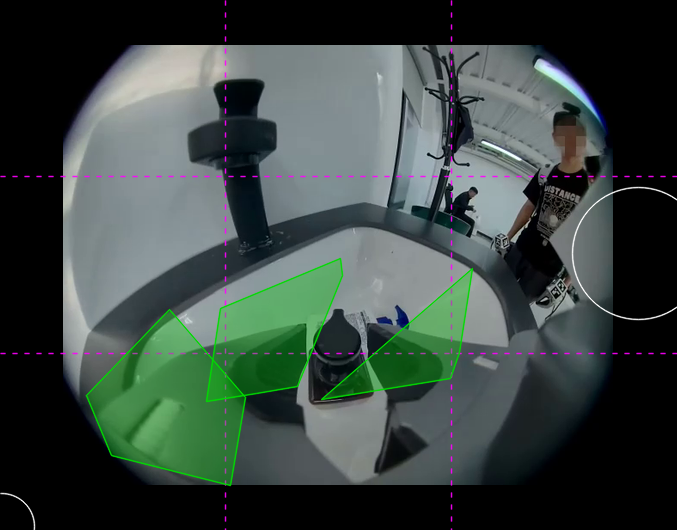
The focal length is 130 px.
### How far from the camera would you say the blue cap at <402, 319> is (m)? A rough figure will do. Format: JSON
{"value_m": 0.21}

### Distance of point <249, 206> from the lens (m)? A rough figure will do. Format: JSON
{"value_m": 0.12}

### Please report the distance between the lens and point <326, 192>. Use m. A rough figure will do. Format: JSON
{"value_m": 0.30}

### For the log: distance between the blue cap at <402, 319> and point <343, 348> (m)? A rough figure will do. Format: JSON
{"value_m": 0.18}

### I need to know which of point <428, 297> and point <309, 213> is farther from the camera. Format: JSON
{"value": "point <309, 213>"}

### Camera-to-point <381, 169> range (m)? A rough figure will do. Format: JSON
{"value_m": 0.45}

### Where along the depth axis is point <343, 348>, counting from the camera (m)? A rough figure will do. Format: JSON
{"value_m": 0.08}

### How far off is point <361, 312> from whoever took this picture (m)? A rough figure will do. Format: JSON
{"value_m": 0.20}

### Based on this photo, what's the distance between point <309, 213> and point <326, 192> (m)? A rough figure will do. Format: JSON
{"value_m": 0.07}

